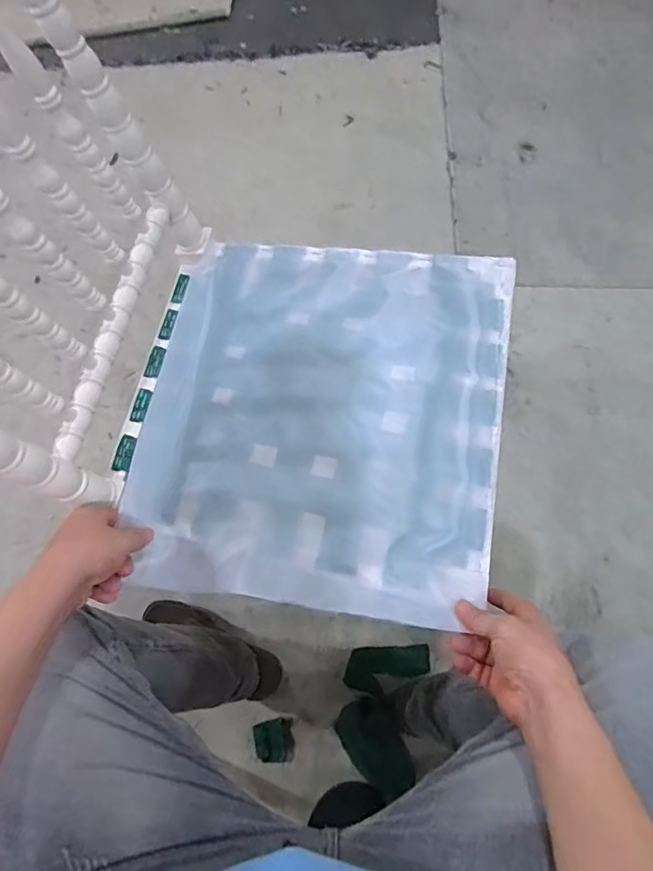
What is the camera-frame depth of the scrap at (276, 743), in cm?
89.9
